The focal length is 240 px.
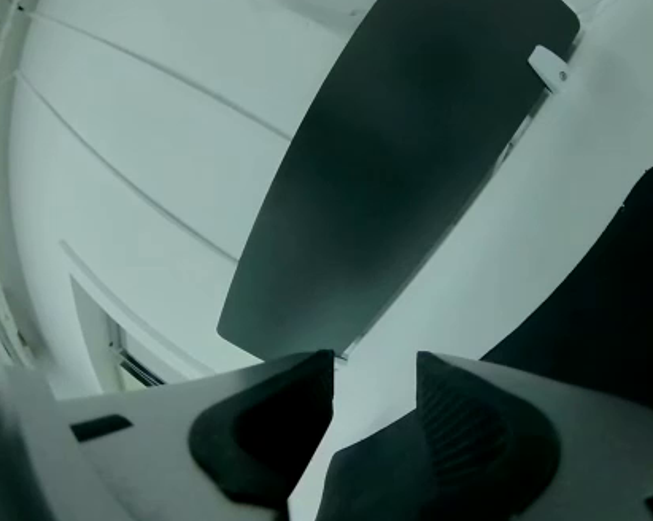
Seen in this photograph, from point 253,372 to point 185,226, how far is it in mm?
615

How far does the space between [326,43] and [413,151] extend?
1.023ft

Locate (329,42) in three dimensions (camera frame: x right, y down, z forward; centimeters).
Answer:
(-1.0, -40.0, 34.1)

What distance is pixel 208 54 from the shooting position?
0.400 metres

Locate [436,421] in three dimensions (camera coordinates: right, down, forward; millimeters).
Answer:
(44, 70, 86)

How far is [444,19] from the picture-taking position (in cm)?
16.8

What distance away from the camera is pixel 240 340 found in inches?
17.38

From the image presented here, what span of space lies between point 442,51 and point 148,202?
0.731 meters

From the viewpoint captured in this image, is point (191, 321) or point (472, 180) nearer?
point (472, 180)

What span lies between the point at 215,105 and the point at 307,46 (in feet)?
0.756

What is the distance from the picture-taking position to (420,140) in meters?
0.238

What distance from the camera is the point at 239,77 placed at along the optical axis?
405mm

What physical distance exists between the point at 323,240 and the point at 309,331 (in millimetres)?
168

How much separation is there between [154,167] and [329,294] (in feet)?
1.822

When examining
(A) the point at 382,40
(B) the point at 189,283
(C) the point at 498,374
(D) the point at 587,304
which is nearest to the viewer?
(C) the point at 498,374

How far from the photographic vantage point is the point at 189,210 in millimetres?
560

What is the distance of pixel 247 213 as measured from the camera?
525 mm

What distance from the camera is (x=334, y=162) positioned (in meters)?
0.267

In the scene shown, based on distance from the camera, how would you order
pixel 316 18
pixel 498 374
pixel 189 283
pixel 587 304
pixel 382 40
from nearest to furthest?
pixel 498 374
pixel 587 304
pixel 382 40
pixel 316 18
pixel 189 283

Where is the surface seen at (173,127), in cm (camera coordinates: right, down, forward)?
(-37.4, -30.1, 48.5)

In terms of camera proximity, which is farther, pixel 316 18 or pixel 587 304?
pixel 316 18

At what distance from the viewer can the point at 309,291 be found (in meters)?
0.359
